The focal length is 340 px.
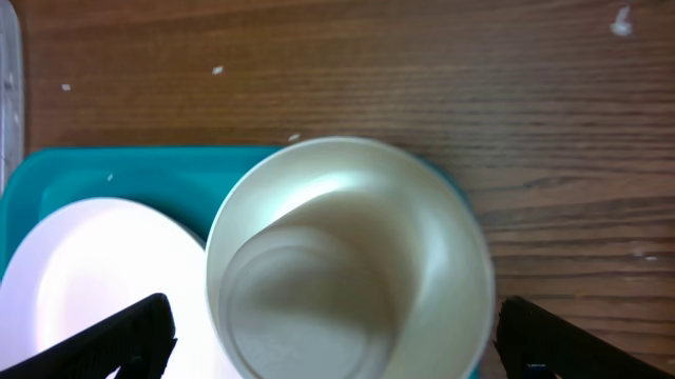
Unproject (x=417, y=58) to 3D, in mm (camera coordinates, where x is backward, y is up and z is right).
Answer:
(-183, 70, 44)

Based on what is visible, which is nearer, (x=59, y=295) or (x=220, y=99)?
(x=220, y=99)

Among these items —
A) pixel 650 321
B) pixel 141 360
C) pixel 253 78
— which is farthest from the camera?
pixel 253 78

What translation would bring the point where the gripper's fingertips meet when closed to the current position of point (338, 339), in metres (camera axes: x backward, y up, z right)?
(-0.003, -0.009, 0.001)

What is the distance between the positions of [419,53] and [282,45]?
3.13 inches

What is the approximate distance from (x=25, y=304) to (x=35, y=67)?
17.1 centimetres

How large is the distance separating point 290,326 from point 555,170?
0.479ft

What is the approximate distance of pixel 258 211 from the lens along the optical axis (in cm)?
15.5

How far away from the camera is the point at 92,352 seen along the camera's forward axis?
65mm

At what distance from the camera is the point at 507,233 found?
0.171 metres

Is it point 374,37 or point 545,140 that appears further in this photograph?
point 374,37

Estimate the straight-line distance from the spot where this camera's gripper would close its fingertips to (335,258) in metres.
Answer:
0.016

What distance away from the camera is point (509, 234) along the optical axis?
17.1 cm

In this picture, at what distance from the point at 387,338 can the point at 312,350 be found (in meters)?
0.023

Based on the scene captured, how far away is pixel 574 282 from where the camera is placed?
0.535 feet

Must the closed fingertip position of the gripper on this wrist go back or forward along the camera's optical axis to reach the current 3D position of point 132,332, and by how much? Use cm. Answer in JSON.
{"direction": "back", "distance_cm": 1.8}

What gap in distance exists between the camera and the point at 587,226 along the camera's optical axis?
162mm

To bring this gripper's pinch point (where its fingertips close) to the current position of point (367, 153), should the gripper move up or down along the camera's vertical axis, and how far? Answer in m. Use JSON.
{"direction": "up", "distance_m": 0.049}

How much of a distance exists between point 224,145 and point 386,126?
97 millimetres

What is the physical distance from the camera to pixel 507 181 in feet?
0.562

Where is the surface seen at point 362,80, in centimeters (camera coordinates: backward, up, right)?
(-19.0, 6.0, 1.6)

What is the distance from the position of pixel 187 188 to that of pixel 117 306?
0.096 metres

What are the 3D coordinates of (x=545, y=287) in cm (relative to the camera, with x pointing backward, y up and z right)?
(-16.6, -4.9, 10.3)

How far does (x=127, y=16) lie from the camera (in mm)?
230

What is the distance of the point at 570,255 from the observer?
0.537ft

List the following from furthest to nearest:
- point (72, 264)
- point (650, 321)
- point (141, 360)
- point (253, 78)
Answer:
1. point (72, 264)
2. point (253, 78)
3. point (650, 321)
4. point (141, 360)

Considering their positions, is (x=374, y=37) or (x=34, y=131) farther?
(x=34, y=131)
